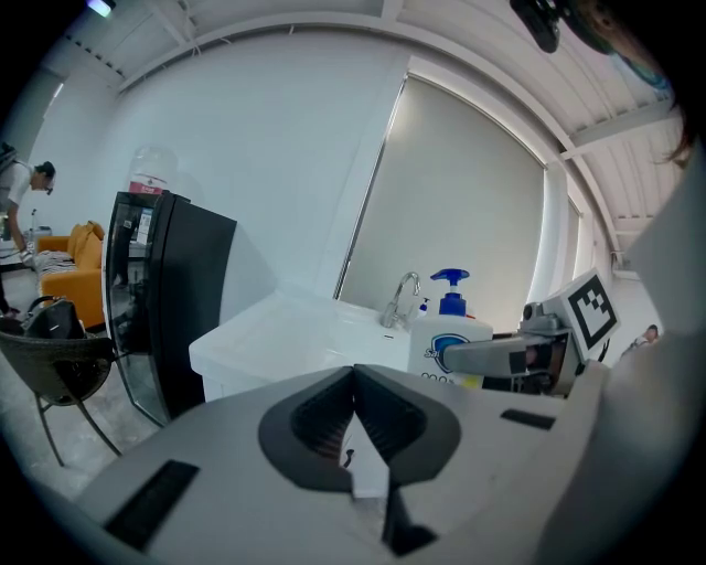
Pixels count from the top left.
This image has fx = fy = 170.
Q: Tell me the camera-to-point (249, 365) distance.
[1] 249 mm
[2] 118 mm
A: 1
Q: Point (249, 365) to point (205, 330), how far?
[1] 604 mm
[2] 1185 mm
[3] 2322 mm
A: 1
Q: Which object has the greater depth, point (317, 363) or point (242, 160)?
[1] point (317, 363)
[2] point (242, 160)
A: 2
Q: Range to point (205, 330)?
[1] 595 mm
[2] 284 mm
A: 1
